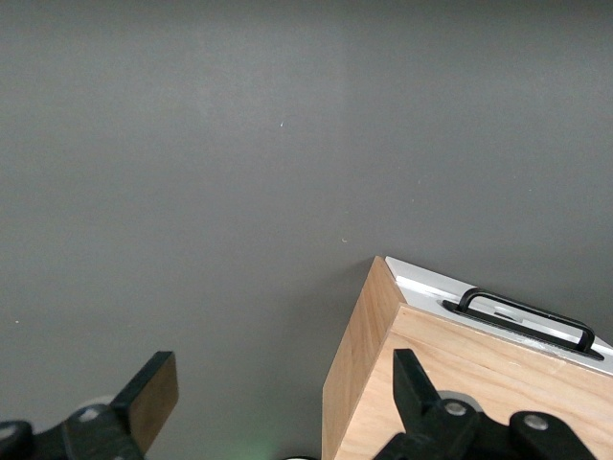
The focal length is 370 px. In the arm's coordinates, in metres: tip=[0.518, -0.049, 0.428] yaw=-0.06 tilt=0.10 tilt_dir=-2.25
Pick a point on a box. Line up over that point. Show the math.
Box: pixel (460, 383)
Where the gripper would land: (318, 226)
Error right in the picture ≈ 0.161 m
Error up in the picture ≈ -0.146 m
Picture right, in the arm's axes = (cos(yaw), sin(yaw)) = (cos(-0.06), sin(-0.06)) = (0.998, -0.060)
Picture up, in the arm's axes = (-sin(yaw), cos(yaw)) = (0.060, 0.998)
Move = error right × picture right + error up × picture up = 0.161 × (0.998, -0.060) + (-0.146) × (0.060, 0.998) = (0.152, -0.155) m
New position = tip + move = (0.518, -0.049) + (0.152, -0.155) = (0.670, -0.204) m
Length of the move = √(0.152² + (-0.155)²) = 0.217 m
Lined up already (within 0.02 m)? 0.217 ≥ 0.02, so no
